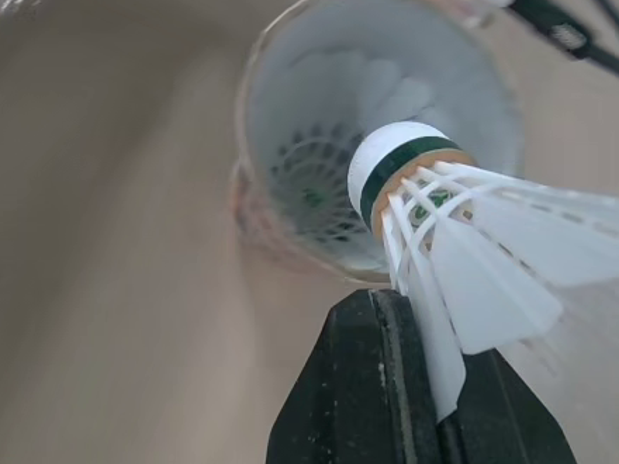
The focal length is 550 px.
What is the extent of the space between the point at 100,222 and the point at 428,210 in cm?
16.4

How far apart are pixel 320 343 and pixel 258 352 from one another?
0.151m

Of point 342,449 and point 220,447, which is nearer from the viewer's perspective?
point 342,449

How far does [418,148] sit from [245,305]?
13.7 centimetres

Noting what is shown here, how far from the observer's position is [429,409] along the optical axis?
6.1cm

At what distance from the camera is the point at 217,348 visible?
213 millimetres

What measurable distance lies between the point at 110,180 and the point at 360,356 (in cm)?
18.7

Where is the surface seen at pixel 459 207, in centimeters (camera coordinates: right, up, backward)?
(2.3, 0.4, -8.4)

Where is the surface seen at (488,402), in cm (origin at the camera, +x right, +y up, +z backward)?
(2.1, -2.0, -6.1)

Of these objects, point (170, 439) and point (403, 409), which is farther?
point (170, 439)

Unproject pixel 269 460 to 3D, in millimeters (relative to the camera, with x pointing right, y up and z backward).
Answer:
(-4, -25, -59)

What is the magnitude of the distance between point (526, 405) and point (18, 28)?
0.261m

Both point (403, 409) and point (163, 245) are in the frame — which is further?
point (163, 245)

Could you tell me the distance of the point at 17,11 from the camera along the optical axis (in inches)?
9.87

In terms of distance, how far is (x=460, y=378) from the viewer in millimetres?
63

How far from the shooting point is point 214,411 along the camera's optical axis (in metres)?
0.202

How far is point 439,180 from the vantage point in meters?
0.093

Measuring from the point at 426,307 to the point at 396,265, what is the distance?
0.016m

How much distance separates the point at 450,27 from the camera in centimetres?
14.4

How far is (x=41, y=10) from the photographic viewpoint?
25.6 cm

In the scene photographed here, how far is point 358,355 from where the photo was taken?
0.218 feet
